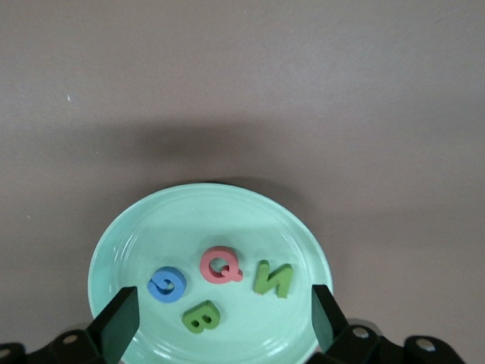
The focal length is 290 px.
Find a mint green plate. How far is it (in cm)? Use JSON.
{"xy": [172, 225], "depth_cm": 24.4}
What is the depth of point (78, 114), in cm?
22.5
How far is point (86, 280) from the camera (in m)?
0.261
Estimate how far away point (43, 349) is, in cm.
10.4
